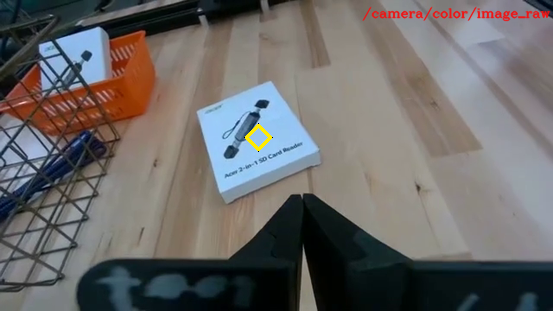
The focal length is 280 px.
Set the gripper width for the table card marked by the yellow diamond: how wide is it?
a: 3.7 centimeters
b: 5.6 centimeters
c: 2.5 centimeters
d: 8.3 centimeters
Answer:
d
